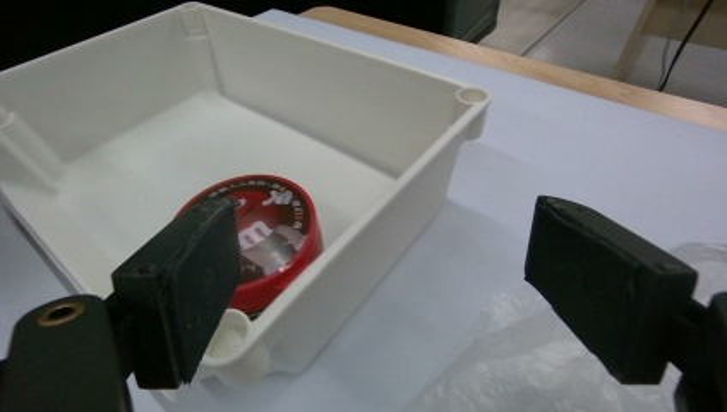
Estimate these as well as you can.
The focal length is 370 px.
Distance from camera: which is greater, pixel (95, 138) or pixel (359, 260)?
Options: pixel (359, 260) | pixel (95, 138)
pixel (95, 138)
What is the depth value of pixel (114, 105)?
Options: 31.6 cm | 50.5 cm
31.6 cm
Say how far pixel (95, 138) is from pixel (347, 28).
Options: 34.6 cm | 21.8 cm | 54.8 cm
34.6 cm
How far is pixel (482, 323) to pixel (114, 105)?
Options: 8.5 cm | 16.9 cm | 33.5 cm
33.5 cm
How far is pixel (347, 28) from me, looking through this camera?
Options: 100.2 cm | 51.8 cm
51.8 cm
